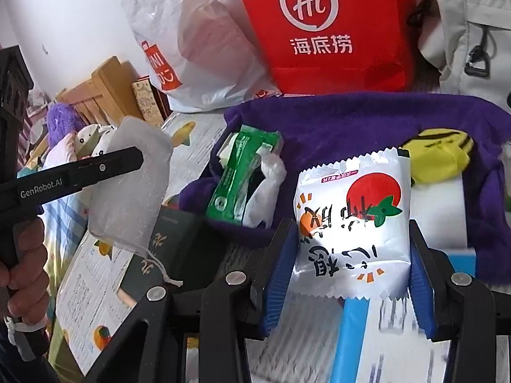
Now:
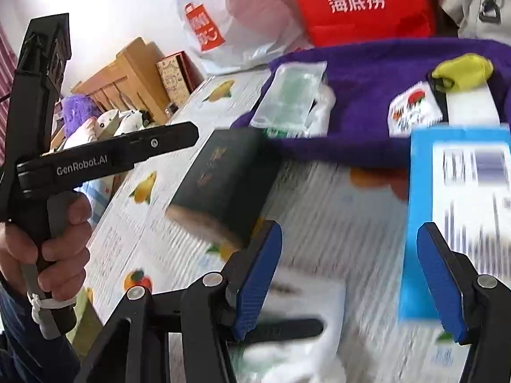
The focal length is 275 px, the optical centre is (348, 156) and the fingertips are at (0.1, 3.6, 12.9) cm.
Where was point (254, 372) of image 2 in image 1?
out of view
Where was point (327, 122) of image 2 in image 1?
[274, 202]
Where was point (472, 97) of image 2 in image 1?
[440, 192]
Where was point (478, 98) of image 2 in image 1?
[448, 193]
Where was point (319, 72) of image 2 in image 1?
[270, 140]
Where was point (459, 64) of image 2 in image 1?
[425, 156]
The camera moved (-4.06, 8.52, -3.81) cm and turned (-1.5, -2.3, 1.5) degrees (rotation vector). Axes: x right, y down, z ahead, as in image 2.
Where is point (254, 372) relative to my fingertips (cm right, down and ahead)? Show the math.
In image 1: out of view, so can't triangulate
Depth ≈ 16.0 cm
Right of the camera ≈ -7.5 cm
Down from the camera ≈ 17.4 cm
From the fingertips = (right, down, depth) - fingertips = (-7.5, 17.4, 16.0) - (0.1, 3.6, 12.9) = (-7.6, 13.8, 3.1) cm
Is that point where the fingertips would close? no
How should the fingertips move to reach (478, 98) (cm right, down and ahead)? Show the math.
In image 1: (448, 193)
Lens distortion: too large to triangulate
Depth ≈ 25.4 cm
Right of the camera ≈ 13.2 cm
Down from the camera ≈ -5.9 cm
From the fingertips = (right, down, depth) - fingertips = (13.2, -5.9, 25.4) - (0.1, 3.6, 12.9) = (13.1, -9.5, 12.5) cm
Is that point where the fingertips would close? no
